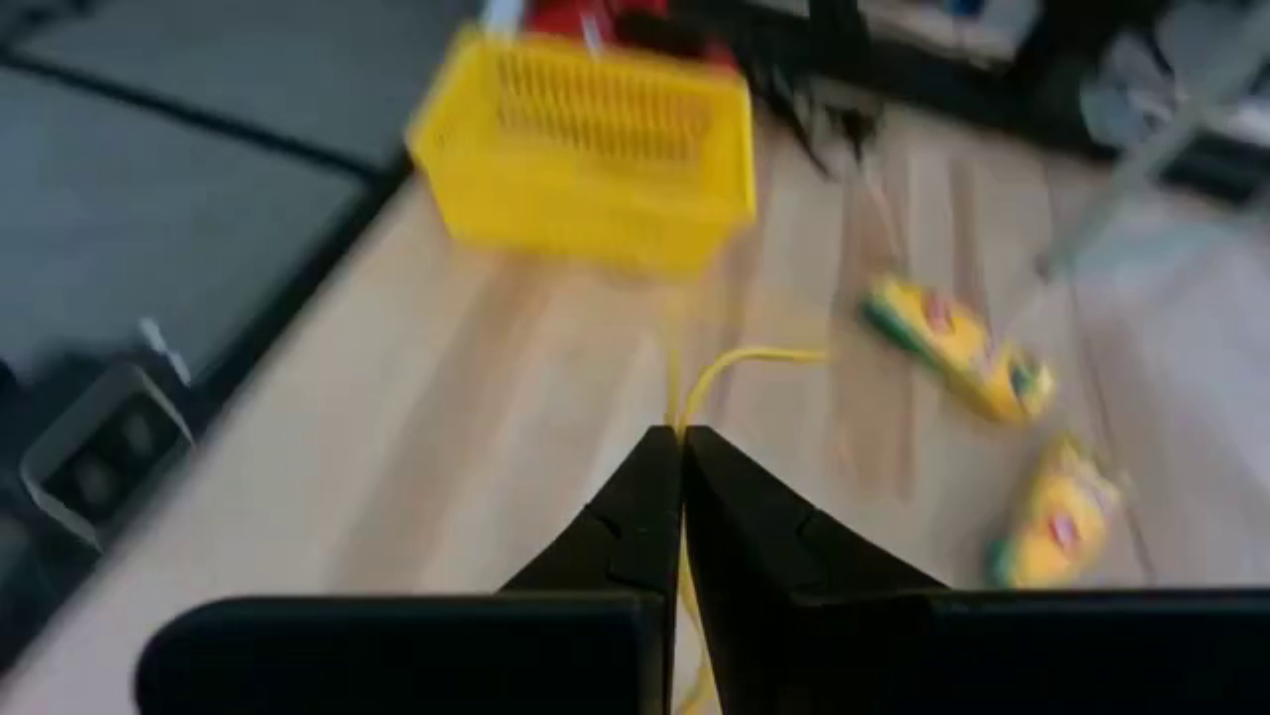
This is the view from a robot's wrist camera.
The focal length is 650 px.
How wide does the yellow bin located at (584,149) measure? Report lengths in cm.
15.7 cm.

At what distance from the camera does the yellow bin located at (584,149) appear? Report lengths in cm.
37.8 cm.

